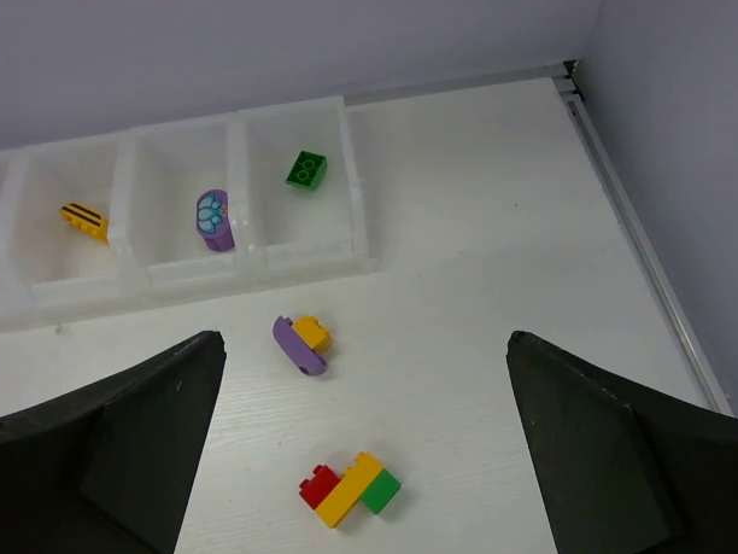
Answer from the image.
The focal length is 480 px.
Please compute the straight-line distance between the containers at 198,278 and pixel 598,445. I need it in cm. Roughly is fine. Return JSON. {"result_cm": 45}
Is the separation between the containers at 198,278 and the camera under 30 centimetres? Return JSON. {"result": false}
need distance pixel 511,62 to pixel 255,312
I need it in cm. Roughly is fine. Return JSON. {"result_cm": 47}
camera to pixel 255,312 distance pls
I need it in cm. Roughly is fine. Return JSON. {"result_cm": 50}
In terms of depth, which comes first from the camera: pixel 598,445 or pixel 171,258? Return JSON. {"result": "pixel 598,445"}
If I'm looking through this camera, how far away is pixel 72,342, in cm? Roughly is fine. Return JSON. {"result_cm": 49}
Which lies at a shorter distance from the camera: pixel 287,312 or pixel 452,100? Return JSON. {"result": "pixel 287,312"}
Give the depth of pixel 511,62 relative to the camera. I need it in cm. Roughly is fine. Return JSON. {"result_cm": 63}
